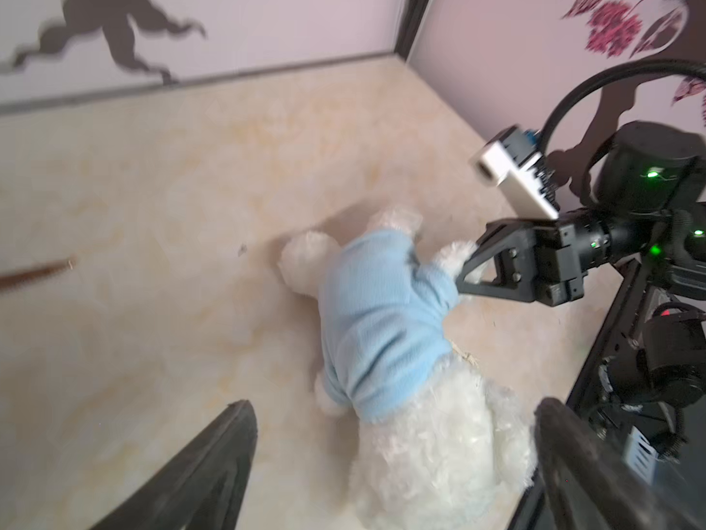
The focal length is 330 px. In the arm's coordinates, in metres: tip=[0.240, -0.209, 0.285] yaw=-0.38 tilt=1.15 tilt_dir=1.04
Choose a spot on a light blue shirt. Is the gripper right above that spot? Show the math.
Light blue shirt: at (386, 321)
Spot straight below the gripper: (296, 483)
Gap right in the image: about 0.043 m
Gap up in the image: about 0.095 m
Image right, in the arm's axes = (cos(yaw), sin(yaw)) = (cos(-0.38), sin(-0.38)) = (0.929, -0.371)
Image up, in the arm's axes = (-sin(yaw), cos(yaw)) = (0.371, 0.929)
Move = gap right * image right + gap up * image up = 0.043 * (0.929, -0.371) + 0.095 * (0.371, 0.929) = (0.075, 0.072) m
Goal = tip + move = (0.240, -0.209) + (0.075, 0.072) = (0.315, -0.137) m
Distance to move = sqrt(0.075^2 + 0.072^2) = 0.104 m
Lined up (within 0.02 m)? 0.104 >= 0.02, so no
